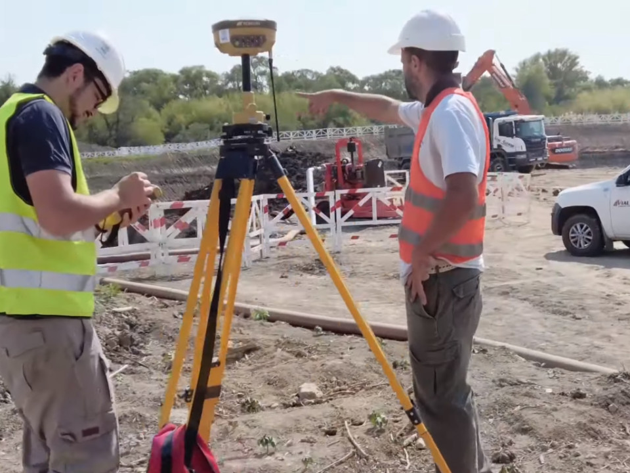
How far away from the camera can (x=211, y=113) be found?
185ft

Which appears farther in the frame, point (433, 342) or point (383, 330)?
point (383, 330)

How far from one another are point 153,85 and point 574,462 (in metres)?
60.8

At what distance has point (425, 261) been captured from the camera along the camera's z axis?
121 inches

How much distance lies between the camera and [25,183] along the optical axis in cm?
257

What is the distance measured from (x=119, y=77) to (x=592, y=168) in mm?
38455

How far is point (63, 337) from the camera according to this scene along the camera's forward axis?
104 inches

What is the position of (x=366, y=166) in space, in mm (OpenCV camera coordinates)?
(1196, -1621, 18172)

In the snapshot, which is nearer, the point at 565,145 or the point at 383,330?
the point at 383,330

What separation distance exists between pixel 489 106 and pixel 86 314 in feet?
201

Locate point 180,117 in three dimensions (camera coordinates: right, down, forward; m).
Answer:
(-9.80, -8.66, 57.15)

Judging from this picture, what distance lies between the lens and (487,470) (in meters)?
3.47

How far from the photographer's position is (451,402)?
325cm

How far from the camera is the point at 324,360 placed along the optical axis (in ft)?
19.8

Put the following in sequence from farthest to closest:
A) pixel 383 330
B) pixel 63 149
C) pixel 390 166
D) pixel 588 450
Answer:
pixel 390 166 > pixel 383 330 > pixel 588 450 > pixel 63 149

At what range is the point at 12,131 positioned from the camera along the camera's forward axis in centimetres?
253

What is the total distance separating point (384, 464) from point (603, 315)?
4617 millimetres

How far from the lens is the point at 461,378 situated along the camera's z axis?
10.7 feet

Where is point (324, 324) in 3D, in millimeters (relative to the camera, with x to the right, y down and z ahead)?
(89, 814, 7285)

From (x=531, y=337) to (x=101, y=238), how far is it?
4.96 metres

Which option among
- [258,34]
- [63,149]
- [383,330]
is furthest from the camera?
[383,330]

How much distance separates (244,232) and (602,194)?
32.8ft

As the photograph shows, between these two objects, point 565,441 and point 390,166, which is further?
point 390,166
